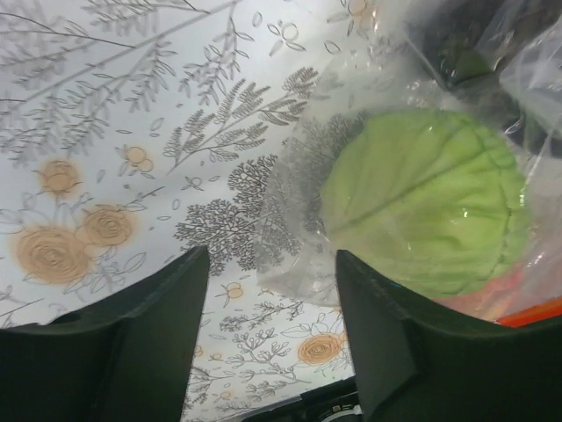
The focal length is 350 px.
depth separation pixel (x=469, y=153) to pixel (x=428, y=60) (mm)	57
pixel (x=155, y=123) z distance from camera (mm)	187
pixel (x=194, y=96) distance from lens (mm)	183
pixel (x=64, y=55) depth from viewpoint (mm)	165
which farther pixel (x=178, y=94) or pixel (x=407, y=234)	pixel (x=178, y=94)
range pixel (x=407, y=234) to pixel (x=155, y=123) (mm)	140
